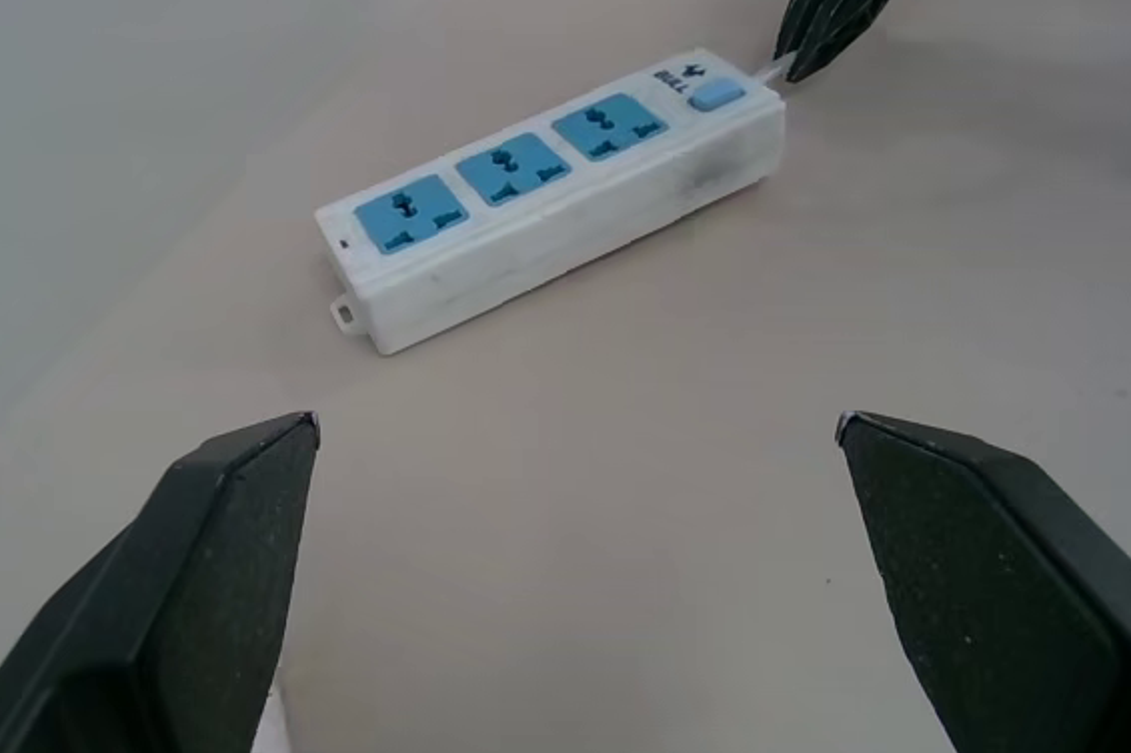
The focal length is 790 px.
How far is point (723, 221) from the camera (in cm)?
30.2
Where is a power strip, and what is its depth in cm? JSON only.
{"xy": [487, 223], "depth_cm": 26.7}
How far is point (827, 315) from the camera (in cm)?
26.1
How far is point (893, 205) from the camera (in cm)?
29.3
